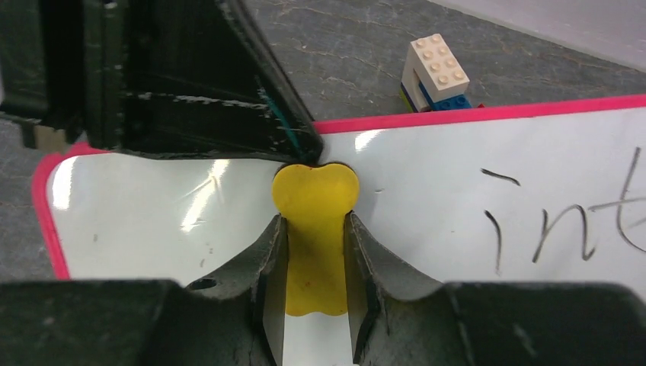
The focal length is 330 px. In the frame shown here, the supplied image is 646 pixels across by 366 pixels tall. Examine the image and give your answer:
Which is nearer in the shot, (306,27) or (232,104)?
(232,104)

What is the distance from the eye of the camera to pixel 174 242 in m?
0.161

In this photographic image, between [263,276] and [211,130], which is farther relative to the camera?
[211,130]

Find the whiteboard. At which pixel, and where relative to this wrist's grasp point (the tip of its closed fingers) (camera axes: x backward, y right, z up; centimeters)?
(426, 198), offset (-0.9, 5.2, 1.0)

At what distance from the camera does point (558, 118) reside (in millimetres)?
148

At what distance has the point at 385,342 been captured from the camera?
6.1 centimetres

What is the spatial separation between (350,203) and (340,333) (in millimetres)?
80

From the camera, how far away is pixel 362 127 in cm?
14.9

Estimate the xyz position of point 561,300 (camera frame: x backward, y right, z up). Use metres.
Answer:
(-0.033, 0.025, -0.012)

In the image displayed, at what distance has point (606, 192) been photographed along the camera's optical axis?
0.527ft

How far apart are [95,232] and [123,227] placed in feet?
0.045

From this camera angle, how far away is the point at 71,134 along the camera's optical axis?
0.097 meters

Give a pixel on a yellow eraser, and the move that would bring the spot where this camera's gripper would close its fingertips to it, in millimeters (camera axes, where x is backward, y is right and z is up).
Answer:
(314, 187), offset (12, -1, 15)

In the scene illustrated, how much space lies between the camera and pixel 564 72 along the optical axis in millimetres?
390

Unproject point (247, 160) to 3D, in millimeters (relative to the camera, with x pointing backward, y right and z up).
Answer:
(-153, -34, 11)

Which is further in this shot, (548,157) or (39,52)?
(548,157)

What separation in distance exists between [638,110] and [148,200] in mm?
232

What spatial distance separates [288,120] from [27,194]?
0.409 metres

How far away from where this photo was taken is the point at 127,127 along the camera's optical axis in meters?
0.108
